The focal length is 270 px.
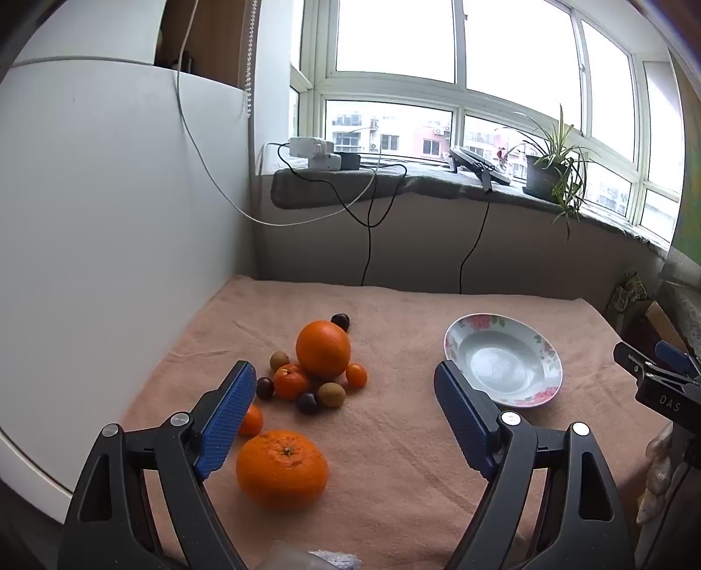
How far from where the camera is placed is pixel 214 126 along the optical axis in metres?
0.354

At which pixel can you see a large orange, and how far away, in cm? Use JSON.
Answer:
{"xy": [323, 349], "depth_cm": 28.9}

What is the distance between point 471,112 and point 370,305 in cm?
121.7

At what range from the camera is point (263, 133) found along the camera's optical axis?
0.547 metres

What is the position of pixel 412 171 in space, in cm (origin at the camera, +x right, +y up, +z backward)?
(15.5, 27.9, -56.8)

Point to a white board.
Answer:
(110, 218)

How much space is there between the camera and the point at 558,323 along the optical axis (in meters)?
0.397

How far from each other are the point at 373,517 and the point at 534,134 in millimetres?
1657

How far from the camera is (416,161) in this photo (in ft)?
3.860

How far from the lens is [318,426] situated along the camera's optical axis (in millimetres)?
249

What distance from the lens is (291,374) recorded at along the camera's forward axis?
0.904ft

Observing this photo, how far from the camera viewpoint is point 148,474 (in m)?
0.164

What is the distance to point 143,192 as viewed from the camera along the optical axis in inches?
9.26

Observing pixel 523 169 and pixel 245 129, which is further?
pixel 523 169

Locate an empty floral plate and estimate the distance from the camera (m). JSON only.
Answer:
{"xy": [504, 358], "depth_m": 0.326}

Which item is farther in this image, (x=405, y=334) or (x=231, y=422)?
(x=405, y=334)

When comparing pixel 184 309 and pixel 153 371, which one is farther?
pixel 184 309

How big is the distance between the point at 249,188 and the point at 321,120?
803mm

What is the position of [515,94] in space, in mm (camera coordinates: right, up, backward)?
(902, 1046, -924)

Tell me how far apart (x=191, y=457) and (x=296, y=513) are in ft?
0.565
